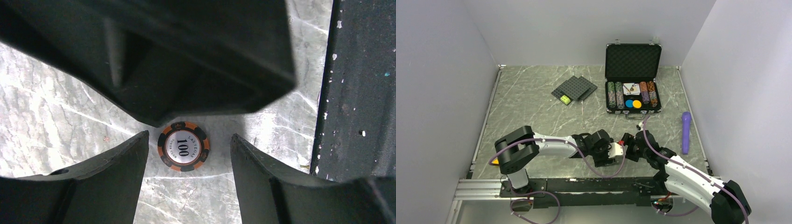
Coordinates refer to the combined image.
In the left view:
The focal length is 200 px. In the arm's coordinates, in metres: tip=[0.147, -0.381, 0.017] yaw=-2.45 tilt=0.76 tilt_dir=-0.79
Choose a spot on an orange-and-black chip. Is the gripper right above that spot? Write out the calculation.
Orange-and-black chip: at (183, 146)
Where the gripper would land: (190, 135)
Offset right in the image ≈ -0.006 m
Offset up in the image ≈ -0.009 m
Image right, in the arm's axes = (cos(yaw), sin(yaw)) = (cos(-2.45), sin(-2.45)) = (-0.770, -0.638)
Image up, in the arm's axes = (-sin(yaw), cos(yaw)) = (0.638, -0.770)
Move = offset right · image right + offset up · image up = -0.006 · (-0.770, -0.638) + (-0.009) · (0.638, -0.770) = (-0.001, 0.011) m
Goal = tip + move = (0.147, -0.381) + (-0.001, 0.011) = (0.146, -0.370) m
Distance to move = √((-0.001)² + 0.011²) = 0.011 m
Lined up (within 0.02 m)? 0.011 < 0.02, so yes
